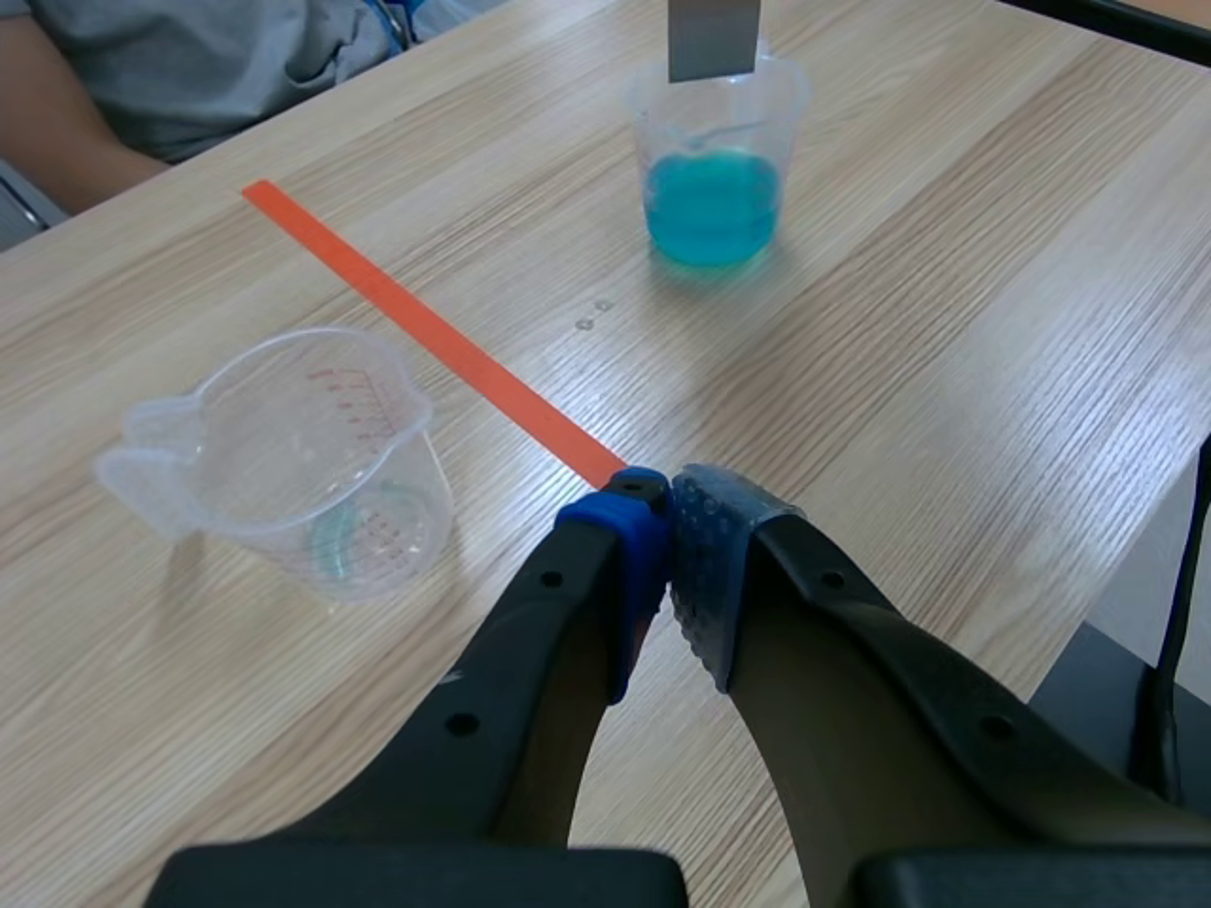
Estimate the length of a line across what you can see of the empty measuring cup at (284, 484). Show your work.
Physical span ~ 10.8 cm
Edge pixels: (225, 367), (345, 603)
Span in the image = sqrt((345 - 225)**2 + (603 - 367)**2) = 265 px
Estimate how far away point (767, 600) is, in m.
0.084
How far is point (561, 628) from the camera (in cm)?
7.0
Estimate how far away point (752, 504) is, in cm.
9.2
